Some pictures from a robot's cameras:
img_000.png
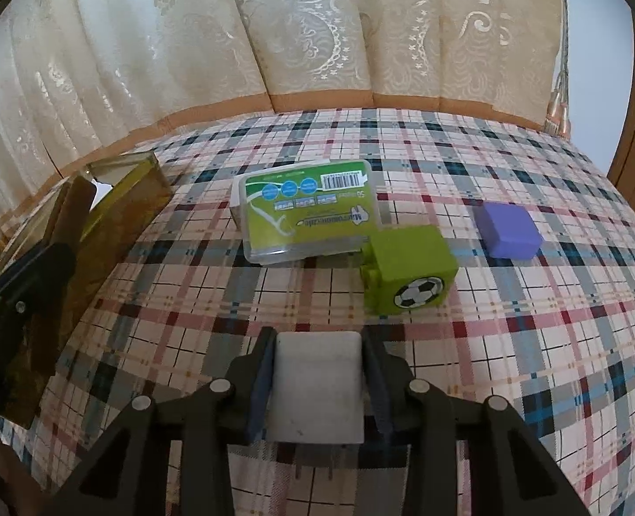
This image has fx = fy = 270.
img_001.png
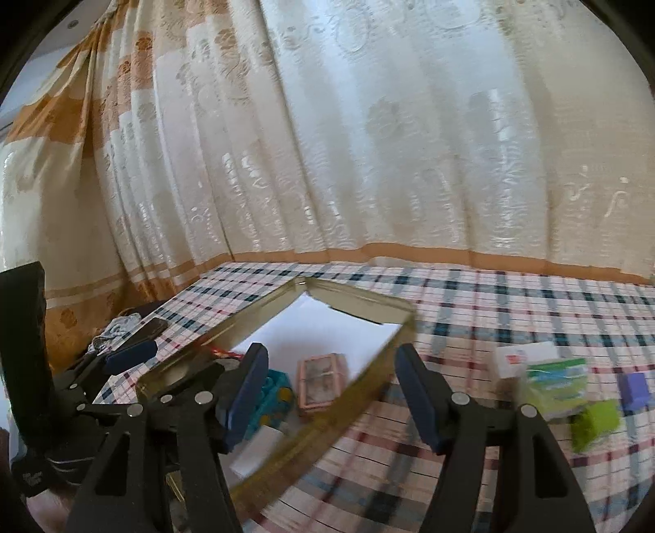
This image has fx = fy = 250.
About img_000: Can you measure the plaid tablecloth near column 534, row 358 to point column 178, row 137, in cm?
50.4 cm.
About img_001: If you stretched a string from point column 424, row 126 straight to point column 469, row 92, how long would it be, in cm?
9.7 cm.
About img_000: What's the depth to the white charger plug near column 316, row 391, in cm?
9.7 cm.
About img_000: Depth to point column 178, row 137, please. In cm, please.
36.9 cm.
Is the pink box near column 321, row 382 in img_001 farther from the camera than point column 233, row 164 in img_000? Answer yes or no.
No.
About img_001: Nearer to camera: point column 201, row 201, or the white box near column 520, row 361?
The white box near column 520, row 361.
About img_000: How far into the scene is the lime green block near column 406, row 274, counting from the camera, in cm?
11.5 cm.
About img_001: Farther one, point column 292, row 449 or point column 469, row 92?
Point column 469, row 92.
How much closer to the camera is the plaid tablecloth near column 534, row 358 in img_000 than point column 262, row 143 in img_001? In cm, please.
34.9 cm.
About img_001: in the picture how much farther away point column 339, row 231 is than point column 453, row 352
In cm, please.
22.7 cm.
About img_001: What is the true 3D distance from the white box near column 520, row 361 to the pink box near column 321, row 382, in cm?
19.6 cm.
